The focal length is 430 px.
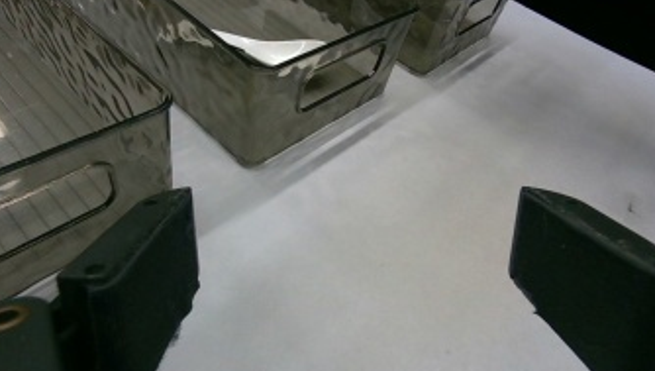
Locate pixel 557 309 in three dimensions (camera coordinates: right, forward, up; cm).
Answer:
(4.6, 8.5, -2.5)

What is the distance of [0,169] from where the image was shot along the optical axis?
14.5 centimetres

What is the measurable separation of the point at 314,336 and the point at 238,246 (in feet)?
0.208

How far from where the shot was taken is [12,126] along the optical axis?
0.249 m

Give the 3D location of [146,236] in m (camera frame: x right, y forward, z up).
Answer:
(-0.032, 0.074, -0.009)

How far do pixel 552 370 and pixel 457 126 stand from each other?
0.189m

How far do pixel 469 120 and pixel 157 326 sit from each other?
0.326 meters

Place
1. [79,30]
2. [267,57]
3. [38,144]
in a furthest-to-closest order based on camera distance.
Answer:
[267,57] > [38,144] > [79,30]

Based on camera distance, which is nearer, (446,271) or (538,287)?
(538,287)

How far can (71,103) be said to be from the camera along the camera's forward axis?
0.270 m

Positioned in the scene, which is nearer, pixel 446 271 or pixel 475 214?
pixel 446 271

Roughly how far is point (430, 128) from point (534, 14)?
31.9 centimetres

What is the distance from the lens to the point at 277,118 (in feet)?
0.826

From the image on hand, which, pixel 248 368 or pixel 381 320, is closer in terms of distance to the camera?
pixel 248 368

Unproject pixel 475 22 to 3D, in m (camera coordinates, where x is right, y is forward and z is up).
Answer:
(0.140, 0.401, 0.154)

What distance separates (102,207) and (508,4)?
0.535 m

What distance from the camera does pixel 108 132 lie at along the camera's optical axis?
16.8 centimetres

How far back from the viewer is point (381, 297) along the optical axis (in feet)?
0.760

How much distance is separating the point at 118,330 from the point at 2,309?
0.017 meters

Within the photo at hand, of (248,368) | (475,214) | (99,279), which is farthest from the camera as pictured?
(475,214)

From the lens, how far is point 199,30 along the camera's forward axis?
0.747ft

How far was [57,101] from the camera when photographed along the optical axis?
268mm

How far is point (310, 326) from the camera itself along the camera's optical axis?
0.213m
